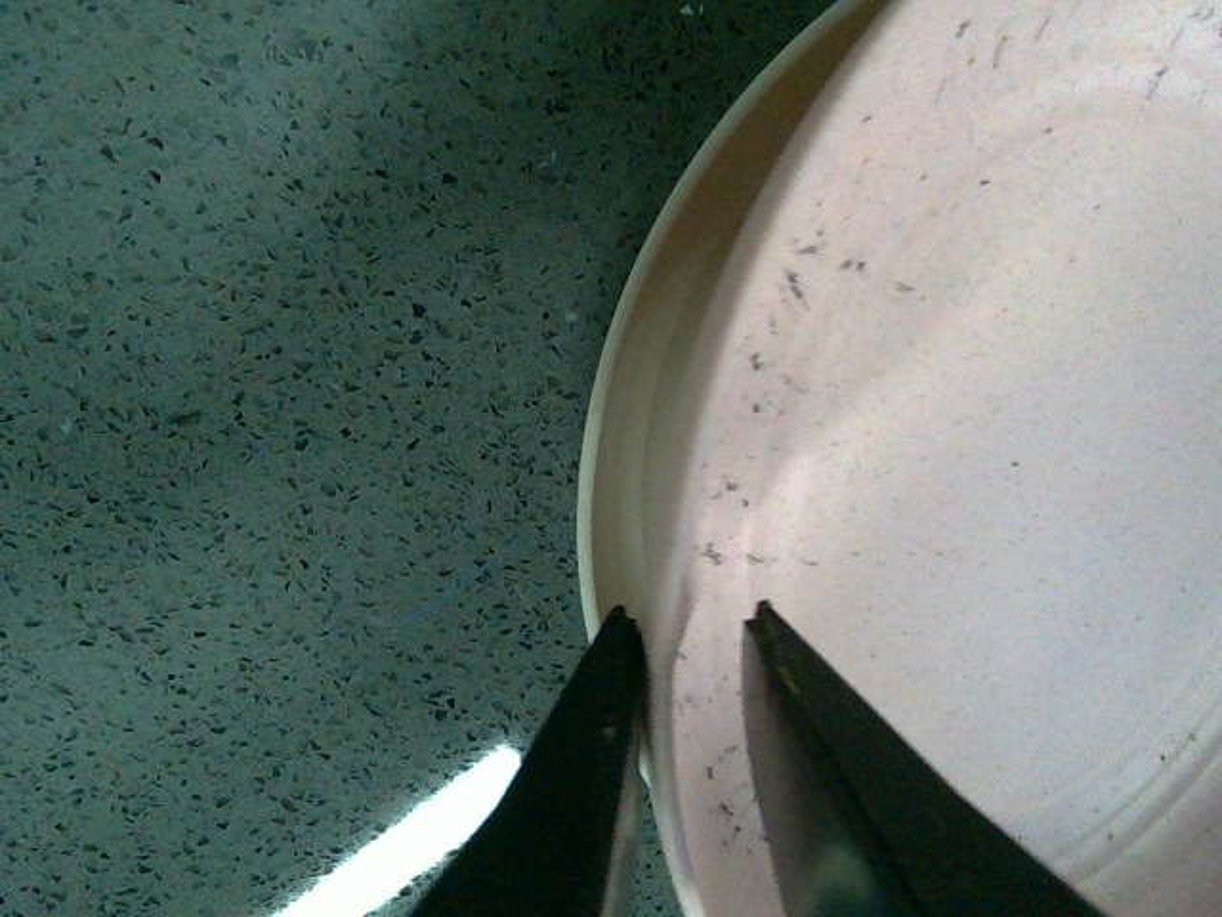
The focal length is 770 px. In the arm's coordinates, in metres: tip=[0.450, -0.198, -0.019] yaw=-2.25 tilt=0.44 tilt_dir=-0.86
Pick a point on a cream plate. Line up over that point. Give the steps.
Cream plate: pixel (913, 409)
Spot straight below the gripper: (676, 630)
Offset right in the image ≈ 0.044 m
Offset up in the image ≈ 0.030 m
Image right, in the arm's axes = (cos(yaw), sin(yaw)) = (cos(-2.25), sin(-2.25)) = (-0.628, -0.778)
Image up, in the arm's axes = (-sin(yaw), cos(yaw)) = (0.778, -0.628)
Move = offset right × image right + offset up × image up = 0.044 × (-0.628, -0.778) + 0.030 × (0.778, -0.628) = (-0.004, -0.053) m
Goal = tip + move = (0.450, -0.198) + (-0.004, -0.053) = (0.446, -0.251) m
Length of the move = √((-0.004)² + (-0.053)²) = 0.053 m
Lined up to begin with (within 0.02 m)? 0.053 ≥ 0.02, so no
